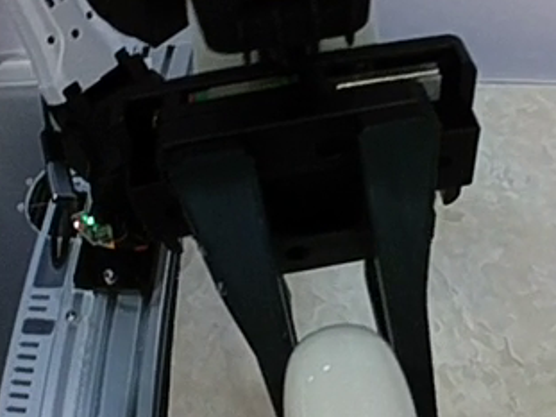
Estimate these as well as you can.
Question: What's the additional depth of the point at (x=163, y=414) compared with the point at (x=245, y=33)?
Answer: Around 12.5 inches deeper.

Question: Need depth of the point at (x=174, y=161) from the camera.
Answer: I'd say 5.7 inches.

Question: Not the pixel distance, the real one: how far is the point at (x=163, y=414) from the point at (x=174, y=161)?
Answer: My estimate is 13.3 inches.

